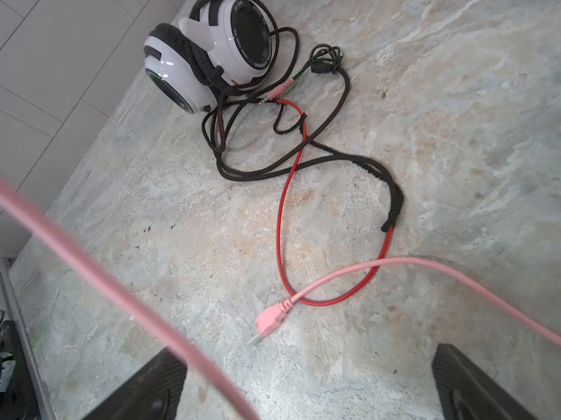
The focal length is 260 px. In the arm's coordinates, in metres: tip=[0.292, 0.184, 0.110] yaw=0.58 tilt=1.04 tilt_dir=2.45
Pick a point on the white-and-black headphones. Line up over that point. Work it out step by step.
White-and-black headphones: pixel (208, 58)
Spot straight below the gripper: (370, 360)
Gap right in the image ≈ -0.124 m
Gap up in the image ≈ 0.275 m
Image right, in the arm's axes = (cos(yaw), sin(yaw)) = (cos(0.58), sin(0.58)) = (0.836, 0.548)
Image up, in the arm's axes = (-sin(yaw), cos(yaw)) = (-0.548, 0.836)
Move = gap right × image right + gap up × image up = -0.124 × (0.836, 0.548) + 0.275 × (-0.548, 0.836) = (-0.254, 0.162) m
New position = tip + move = (0.292, 0.184) + (-0.254, 0.162) = (0.038, 0.346) m
Length of the move = √((-0.254)² + 0.162²) = 0.301 m
Already lined up (within 0.02 m)? 0.301 ≥ 0.02, so no
